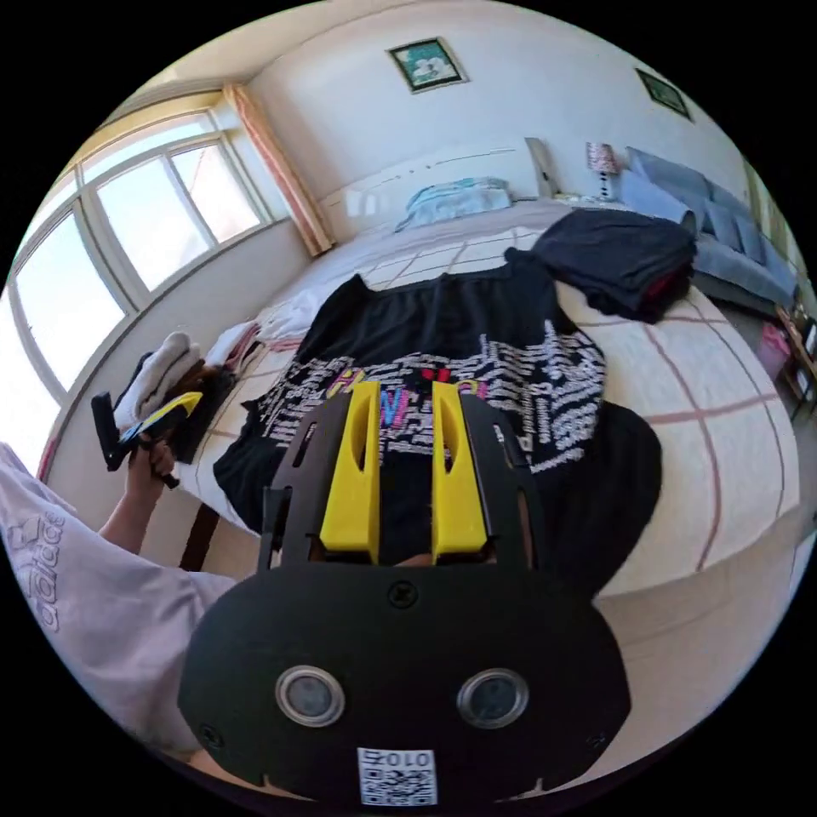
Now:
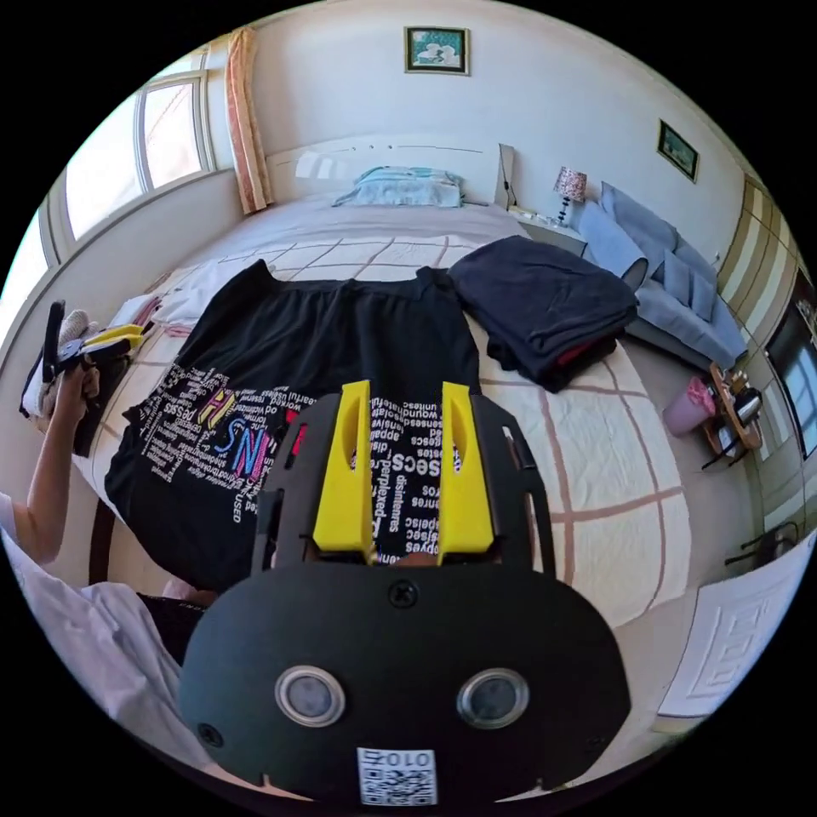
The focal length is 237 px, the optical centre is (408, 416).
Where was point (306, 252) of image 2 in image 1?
[391, 268]
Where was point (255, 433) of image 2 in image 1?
[393, 392]
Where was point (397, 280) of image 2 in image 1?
[485, 269]
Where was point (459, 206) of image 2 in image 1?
[510, 205]
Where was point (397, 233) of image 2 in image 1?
[467, 237]
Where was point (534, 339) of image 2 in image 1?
[624, 279]
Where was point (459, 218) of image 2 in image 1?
[516, 214]
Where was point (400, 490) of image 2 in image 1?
[543, 409]
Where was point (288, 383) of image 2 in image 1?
[417, 350]
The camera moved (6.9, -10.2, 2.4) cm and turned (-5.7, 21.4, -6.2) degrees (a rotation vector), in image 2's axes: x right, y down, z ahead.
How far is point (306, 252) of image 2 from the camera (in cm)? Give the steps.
Same point in image 1: (391, 268)
Lens distortion: too large to triangulate
Estimated depth ≈ 66.6 cm
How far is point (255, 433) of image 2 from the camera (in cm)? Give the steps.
Same point in image 1: (393, 392)
Lens distortion: too large to triangulate
Estimated depth ≈ 29.1 cm
